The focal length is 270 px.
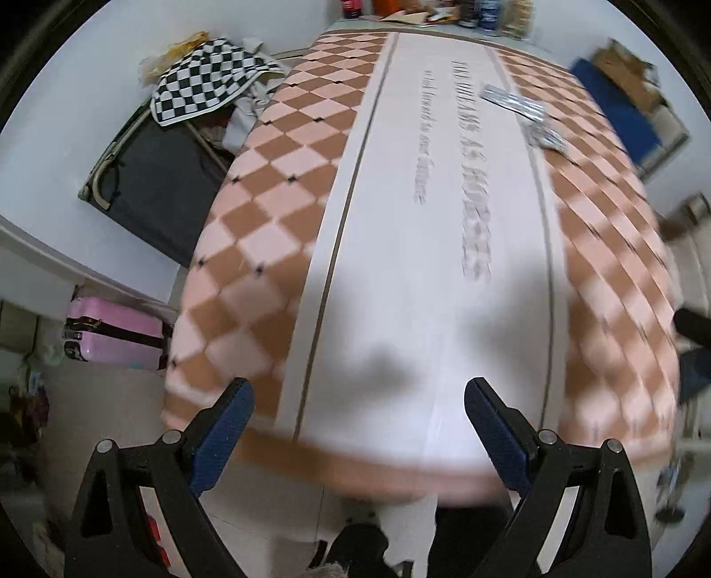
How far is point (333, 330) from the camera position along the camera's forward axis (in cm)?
22.5

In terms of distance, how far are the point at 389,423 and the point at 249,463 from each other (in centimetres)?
13.1

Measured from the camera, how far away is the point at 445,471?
0.18m

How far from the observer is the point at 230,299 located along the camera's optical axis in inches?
9.63

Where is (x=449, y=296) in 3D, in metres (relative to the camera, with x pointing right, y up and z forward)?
(0.078, 0.004, 0.223)

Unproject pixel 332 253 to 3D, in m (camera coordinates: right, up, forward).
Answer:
(-0.023, 0.044, 0.246)

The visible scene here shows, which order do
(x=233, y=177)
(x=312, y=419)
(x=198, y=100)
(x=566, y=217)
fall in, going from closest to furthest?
(x=312, y=419), (x=566, y=217), (x=233, y=177), (x=198, y=100)

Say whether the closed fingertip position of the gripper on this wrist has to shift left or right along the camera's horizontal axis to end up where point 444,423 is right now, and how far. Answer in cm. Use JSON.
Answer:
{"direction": "right", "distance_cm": 6.9}

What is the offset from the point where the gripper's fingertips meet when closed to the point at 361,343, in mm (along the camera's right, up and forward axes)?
(3, 1, 89)

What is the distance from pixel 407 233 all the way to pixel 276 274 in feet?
0.42

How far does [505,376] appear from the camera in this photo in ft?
0.65

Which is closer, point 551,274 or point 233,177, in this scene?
point 551,274

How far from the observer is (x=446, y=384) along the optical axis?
0.20m

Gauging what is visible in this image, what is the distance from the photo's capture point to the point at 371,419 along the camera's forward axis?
201 millimetres

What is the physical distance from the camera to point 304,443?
200 mm

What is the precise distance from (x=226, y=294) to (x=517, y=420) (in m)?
0.26

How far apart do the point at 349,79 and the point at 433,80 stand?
0.14 meters

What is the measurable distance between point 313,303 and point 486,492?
226mm

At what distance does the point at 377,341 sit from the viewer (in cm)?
21.9

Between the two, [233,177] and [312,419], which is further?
[233,177]

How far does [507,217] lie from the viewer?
239 mm

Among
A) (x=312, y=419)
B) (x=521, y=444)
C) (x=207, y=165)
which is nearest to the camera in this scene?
(x=521, y=444)

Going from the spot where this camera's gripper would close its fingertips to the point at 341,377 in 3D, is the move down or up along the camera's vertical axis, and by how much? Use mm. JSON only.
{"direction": "down", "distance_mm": 26}

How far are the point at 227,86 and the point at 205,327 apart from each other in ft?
3.01

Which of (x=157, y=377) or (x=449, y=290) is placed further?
(x=157, y=377)

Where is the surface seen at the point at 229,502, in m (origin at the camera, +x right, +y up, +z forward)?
(-0.520, -0.812, 0.786)

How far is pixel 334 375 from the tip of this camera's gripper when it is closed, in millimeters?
89
